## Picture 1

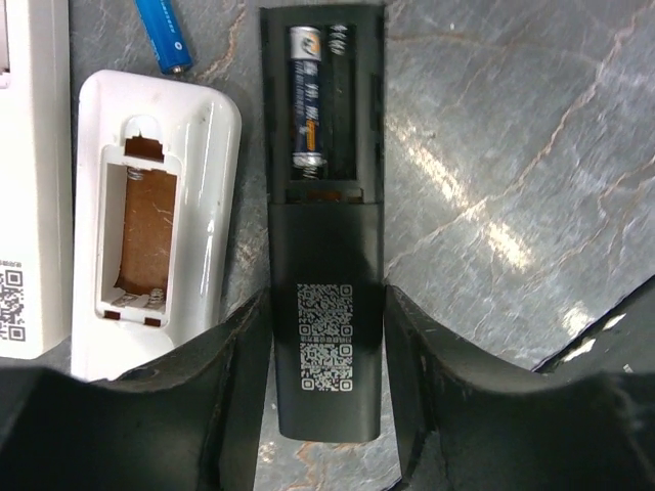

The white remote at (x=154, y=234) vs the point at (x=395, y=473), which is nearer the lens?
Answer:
The white remote at (x=154, y=234).
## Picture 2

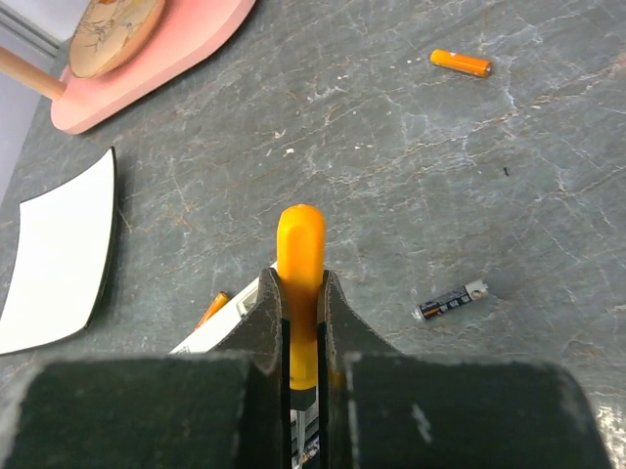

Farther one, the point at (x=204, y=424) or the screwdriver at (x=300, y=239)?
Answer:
The screwdriver at (x=300, y=239).
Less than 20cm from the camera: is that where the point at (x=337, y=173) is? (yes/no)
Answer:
No.
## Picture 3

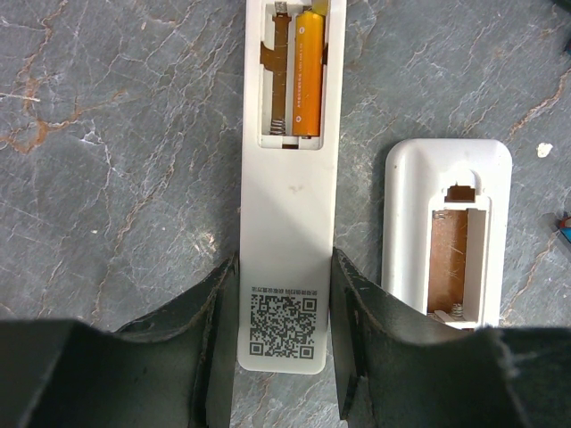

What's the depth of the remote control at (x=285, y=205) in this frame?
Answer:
13.0cm.
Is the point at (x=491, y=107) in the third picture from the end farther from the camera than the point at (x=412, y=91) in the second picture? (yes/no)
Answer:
No.
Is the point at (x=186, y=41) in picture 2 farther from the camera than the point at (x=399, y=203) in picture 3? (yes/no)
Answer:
Yes.
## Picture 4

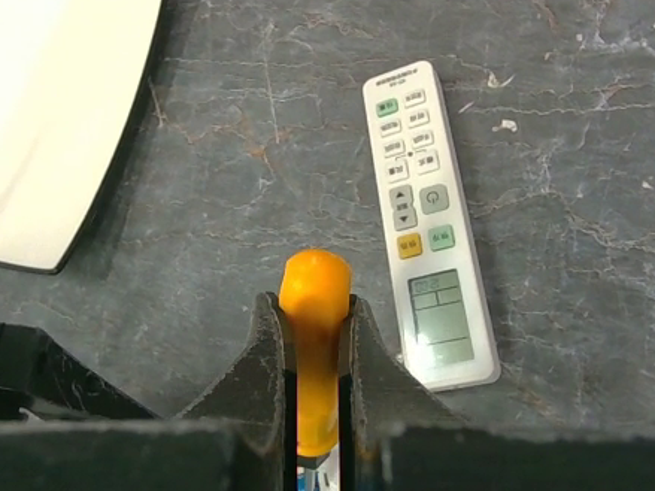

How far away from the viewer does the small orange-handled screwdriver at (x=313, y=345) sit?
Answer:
13.2cm.
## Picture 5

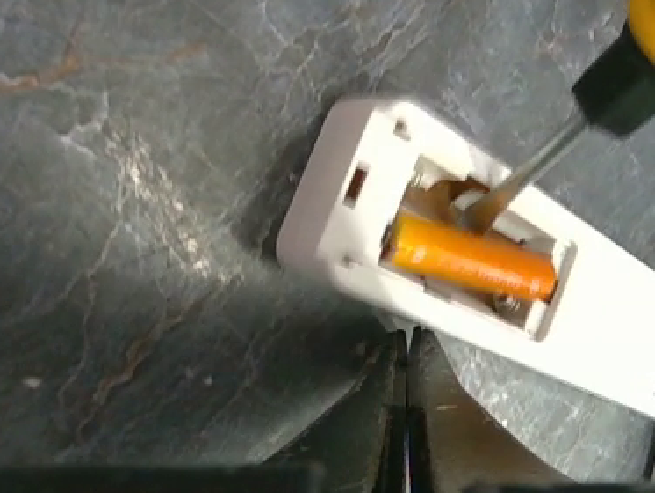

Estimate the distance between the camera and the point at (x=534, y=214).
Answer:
14.0cm.
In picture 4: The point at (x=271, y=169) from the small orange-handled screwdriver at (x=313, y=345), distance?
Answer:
19.7cm.
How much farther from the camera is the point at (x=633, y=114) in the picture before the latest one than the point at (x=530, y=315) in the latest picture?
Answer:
10.1cm.
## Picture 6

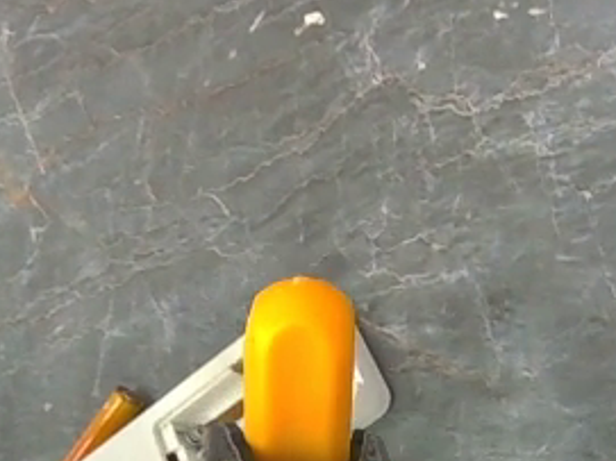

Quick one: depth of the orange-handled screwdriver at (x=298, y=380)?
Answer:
11.9cm.
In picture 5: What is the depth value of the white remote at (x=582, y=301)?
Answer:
15.1cm.
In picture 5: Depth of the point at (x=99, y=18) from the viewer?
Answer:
11.1cm.
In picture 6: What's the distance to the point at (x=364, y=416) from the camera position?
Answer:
22.8cm.
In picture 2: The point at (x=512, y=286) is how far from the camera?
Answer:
20.9cm.
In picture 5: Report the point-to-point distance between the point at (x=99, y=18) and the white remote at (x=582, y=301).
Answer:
11.1cm.
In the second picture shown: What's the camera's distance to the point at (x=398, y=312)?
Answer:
23.7cm.
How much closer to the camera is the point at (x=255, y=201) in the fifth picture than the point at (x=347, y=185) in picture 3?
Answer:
2.2cm.
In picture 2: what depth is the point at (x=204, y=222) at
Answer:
35.7cm.
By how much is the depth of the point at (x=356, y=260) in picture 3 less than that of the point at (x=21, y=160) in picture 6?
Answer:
19.7cm.
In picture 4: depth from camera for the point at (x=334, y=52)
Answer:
32.1cm.
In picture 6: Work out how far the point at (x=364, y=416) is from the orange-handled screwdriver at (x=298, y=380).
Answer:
11.4cm.
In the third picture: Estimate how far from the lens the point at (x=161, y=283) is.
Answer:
15.2cm.
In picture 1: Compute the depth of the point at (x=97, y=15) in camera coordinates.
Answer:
13.0cm.
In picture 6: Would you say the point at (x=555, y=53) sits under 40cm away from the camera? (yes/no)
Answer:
Yes.
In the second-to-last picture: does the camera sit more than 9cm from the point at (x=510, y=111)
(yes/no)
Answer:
Yes.
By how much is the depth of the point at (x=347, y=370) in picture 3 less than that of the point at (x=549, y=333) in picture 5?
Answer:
5.3cm.
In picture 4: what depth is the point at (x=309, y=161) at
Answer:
30.7cm.
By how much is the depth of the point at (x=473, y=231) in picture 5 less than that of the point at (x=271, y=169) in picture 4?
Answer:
18.0cm.
